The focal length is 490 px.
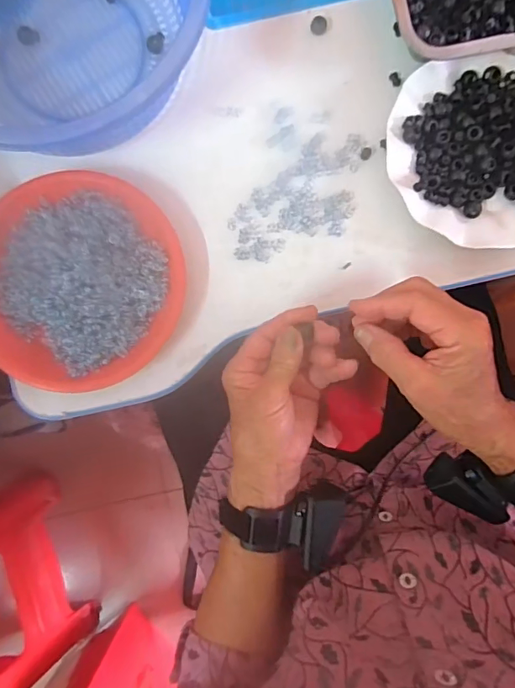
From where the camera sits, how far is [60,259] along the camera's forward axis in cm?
42.5

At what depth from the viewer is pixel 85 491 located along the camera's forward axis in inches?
41.44

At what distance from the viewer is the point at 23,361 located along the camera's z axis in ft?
1.42

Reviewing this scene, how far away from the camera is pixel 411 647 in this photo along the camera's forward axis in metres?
0.31

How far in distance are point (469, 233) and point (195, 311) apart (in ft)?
0.86

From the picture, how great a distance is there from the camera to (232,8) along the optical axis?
491mm

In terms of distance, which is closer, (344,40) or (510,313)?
(344,40)

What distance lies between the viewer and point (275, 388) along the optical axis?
1.184 feet

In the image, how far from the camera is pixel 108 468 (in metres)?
1.07

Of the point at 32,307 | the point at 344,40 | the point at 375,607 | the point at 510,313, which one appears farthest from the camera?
the point at 510,313

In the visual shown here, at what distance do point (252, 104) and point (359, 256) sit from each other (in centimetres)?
17.9

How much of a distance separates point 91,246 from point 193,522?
0.31 m

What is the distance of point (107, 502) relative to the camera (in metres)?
1.07

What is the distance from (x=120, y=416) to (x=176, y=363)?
0.54 meters

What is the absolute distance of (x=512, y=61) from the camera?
0.46 metres

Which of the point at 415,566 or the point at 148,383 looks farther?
the point at 148,383

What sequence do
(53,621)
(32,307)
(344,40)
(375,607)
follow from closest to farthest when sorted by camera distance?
(375,607) < (32,307) < (344,40) < (53,621)

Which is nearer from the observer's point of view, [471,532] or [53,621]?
[471,532]

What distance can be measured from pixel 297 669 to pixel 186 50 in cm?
44.9

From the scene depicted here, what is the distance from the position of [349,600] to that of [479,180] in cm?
38.1

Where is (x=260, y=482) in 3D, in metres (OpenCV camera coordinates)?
(0.002, 0.107, 0.376)

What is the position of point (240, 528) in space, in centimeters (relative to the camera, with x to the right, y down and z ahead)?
(-1.4, 14.6, 38.3)

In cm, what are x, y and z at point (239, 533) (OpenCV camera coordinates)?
(-1.5, 15.0, 38.4)
